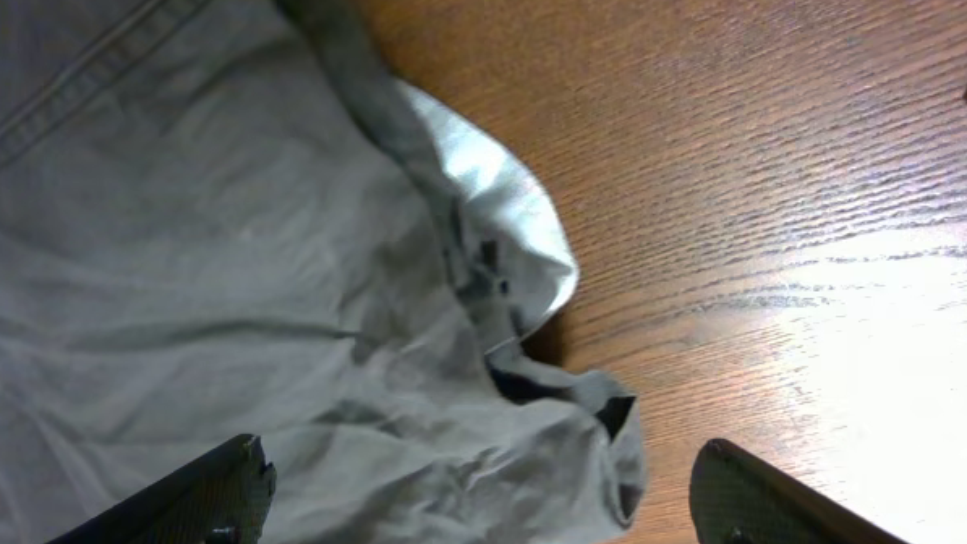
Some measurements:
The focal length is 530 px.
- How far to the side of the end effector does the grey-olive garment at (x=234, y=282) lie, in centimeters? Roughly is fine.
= 9 to the left
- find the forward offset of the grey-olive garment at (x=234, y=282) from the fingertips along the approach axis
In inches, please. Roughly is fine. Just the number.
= 4
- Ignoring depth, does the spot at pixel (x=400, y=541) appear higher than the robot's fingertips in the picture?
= no
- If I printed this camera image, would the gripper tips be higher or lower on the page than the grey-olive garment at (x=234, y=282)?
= lower
